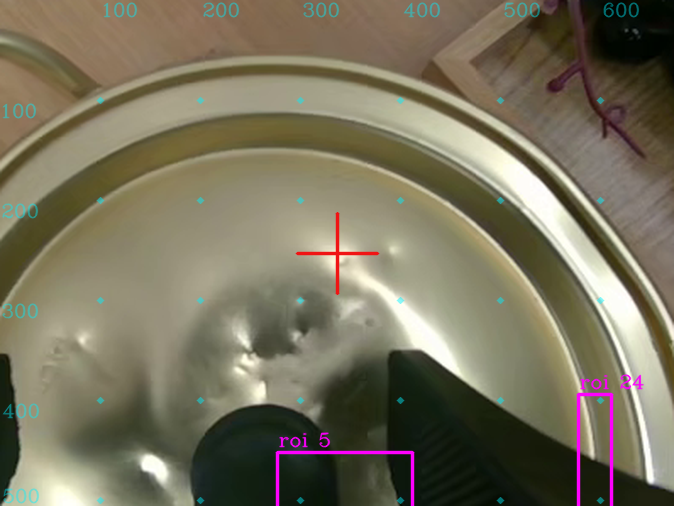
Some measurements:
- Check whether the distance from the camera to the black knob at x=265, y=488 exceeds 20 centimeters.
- No
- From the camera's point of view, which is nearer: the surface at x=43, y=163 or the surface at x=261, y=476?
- The surface at x=261, y=476
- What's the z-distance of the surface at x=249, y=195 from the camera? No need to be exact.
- 14 centimeters
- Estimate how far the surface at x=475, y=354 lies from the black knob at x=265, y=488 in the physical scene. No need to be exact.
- 5 centimeters
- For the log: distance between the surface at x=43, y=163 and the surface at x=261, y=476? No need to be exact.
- 8 centimeters
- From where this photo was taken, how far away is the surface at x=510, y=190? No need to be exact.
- 14 centimeters
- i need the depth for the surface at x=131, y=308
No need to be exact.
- 14 centimeters
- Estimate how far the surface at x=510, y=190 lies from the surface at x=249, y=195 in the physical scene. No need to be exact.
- 6 centimeters
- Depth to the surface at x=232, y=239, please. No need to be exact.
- 14 centimeters
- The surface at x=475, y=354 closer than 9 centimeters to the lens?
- No
